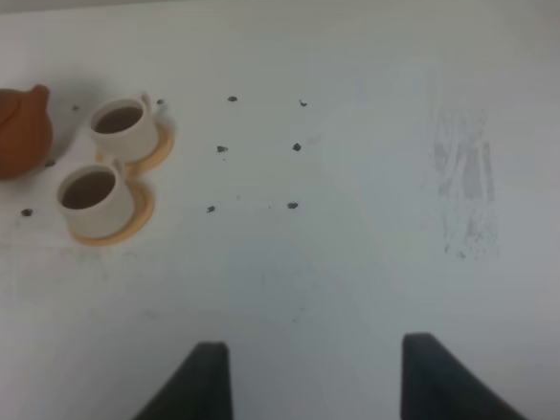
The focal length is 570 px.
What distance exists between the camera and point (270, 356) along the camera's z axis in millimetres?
393

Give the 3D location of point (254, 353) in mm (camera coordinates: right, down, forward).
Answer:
(-18, 99, 396)

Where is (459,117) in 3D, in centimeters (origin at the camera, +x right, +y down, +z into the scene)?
(16.0, -8.3, 51.8)

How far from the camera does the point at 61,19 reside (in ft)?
2.480

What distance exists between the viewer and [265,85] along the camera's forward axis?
1.954 feet

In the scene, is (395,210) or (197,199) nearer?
(395,210)

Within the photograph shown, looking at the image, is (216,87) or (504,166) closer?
(504,166)

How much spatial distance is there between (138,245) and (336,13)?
36.0 centimetres

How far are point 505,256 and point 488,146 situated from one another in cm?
11.5

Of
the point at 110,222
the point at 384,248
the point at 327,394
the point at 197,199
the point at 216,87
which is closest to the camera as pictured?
the point at 327,394

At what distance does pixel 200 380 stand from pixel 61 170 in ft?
1.656

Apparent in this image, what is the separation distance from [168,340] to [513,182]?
0.960ft

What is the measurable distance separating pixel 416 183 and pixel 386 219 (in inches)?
1.82

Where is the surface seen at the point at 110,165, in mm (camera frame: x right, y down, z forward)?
(-141, -36, 484)

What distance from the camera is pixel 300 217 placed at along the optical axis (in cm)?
47.0

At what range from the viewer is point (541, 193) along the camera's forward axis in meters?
0.447

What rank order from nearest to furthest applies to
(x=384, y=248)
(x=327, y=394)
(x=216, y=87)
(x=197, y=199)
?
(x=327, y=394) → (x=384, y=248) → (x=197, y=199) → (x=216, y=87)

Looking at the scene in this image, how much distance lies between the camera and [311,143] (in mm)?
527

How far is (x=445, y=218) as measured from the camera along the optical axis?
446 millimetres

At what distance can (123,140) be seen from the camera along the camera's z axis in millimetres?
514

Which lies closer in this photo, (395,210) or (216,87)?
(395,210)

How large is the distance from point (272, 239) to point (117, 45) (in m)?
0.369

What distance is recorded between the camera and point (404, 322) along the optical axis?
392 millimetres
